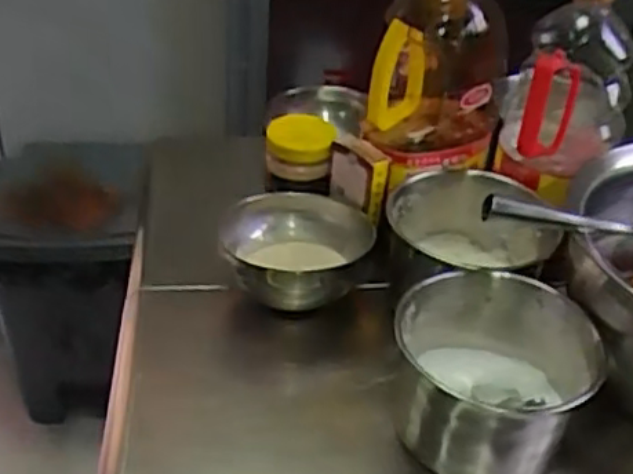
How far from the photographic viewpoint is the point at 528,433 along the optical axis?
0.58 meters

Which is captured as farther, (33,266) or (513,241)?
(33,266)

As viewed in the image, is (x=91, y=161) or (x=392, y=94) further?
(x=91, y=161)

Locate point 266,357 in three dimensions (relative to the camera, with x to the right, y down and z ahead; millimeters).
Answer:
(-46, 112, 769)

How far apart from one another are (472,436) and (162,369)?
1.107 ft

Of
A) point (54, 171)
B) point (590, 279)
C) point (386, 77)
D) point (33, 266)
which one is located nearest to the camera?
point (590, 279)

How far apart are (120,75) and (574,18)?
78.7 cm

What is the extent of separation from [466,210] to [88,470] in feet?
3.22

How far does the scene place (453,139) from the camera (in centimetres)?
77.5

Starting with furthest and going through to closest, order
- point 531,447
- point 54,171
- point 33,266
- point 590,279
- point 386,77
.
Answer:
point 54,171, point 33,266, point 386,77, point 590,279, point 531,447

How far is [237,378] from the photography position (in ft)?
2.56

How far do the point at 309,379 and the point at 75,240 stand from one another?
651 millimetres

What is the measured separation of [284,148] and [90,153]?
2.375 feet

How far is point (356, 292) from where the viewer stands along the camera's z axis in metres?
0.81

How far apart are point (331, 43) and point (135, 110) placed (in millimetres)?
341

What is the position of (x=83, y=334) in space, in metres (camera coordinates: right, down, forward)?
(-0.400, 0.167, 1.411)

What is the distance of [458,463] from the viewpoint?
0.60 meters

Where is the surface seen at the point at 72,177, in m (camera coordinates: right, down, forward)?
(-0.414, -0.102, 1.391)

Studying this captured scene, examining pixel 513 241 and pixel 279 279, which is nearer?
pixel 279 279

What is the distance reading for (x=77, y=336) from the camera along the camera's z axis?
4.661ft

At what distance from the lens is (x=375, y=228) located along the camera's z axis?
2.416ft

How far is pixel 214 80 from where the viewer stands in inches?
47.23

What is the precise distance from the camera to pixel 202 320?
783 mm
